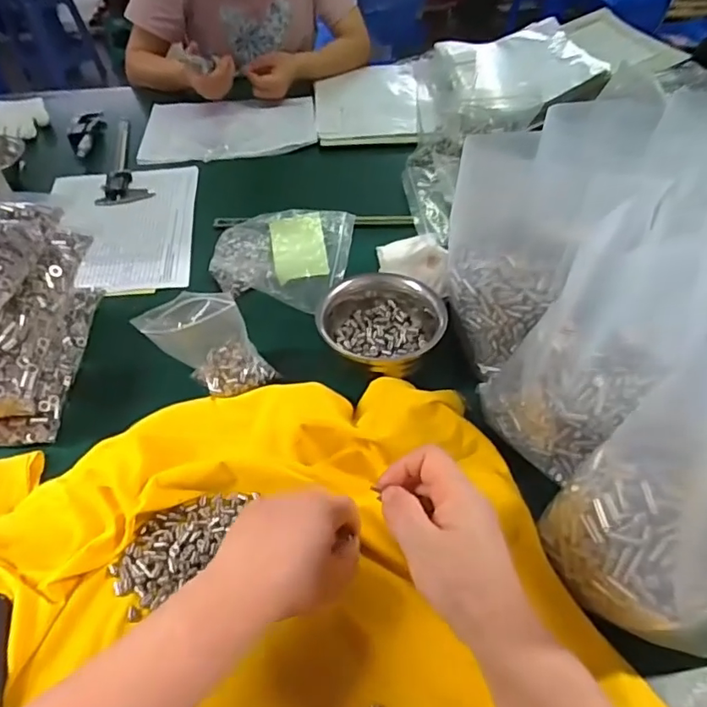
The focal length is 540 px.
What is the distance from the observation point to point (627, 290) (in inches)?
17.09

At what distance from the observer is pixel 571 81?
2.806ft

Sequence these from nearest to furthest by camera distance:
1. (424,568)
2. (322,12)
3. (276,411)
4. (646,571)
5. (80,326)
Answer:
(424,568) < (646,571) < (276,411) < (80,326) < (322,12)

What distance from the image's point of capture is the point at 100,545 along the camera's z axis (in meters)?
0.419

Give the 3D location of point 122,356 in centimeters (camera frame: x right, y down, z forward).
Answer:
(-27.2, 0.3, 63.3)

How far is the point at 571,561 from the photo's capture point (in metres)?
0.364

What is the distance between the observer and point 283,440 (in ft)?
1.620

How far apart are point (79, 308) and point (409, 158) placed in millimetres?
513

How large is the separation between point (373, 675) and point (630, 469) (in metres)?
0.219

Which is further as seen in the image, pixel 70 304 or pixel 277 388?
pixel 70 304

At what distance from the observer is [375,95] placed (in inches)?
40.13

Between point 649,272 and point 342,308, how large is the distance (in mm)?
297

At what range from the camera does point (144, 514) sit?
440 mm

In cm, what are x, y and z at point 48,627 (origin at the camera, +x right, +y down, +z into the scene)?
(-21.7, 19.5, 38.3)

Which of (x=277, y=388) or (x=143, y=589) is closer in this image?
(x=143, y=589)

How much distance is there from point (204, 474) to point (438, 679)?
23.1cm

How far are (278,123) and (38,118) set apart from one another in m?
0.437

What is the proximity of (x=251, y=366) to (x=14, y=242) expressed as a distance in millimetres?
242

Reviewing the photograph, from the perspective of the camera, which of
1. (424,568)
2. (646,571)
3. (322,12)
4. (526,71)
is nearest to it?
(424,568)

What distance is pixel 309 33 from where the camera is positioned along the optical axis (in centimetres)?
111.4

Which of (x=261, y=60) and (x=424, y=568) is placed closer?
(x=424, y=568)

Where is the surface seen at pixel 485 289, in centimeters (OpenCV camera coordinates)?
(12.2, -5.9, 49.7)

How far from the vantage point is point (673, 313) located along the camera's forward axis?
0.397m
